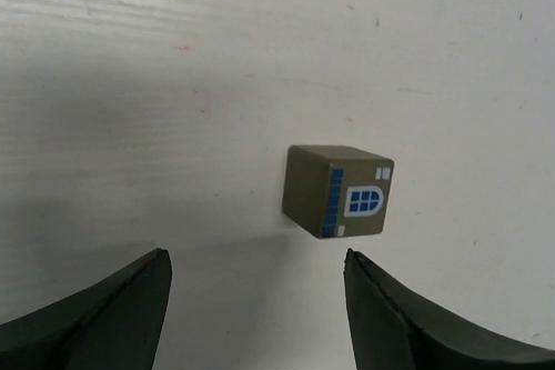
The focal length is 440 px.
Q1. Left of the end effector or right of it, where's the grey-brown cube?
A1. For alignment with the grey-brown cube, the direction of travel is right.

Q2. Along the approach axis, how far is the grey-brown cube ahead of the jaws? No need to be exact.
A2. Along the tool axis, the grey-brown cube sits beyond the tool tip by 2 centimetres.

